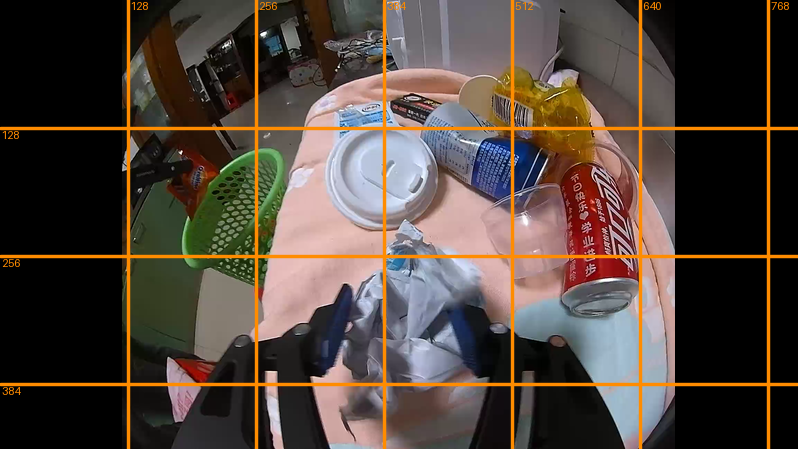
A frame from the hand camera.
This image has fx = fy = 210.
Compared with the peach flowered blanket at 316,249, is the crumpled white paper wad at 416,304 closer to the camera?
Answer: yes
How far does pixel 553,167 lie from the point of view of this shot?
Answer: 132mm
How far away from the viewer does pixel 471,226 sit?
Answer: 164mm
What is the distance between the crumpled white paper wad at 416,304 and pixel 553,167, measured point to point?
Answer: 150mm
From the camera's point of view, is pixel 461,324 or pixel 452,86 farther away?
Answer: pixel 452,86
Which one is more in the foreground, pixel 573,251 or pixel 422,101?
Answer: pixel 573,251
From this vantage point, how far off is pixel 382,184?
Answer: 155mm
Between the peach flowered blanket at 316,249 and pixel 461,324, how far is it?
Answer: 128mm
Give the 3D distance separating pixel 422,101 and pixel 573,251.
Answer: 260mm
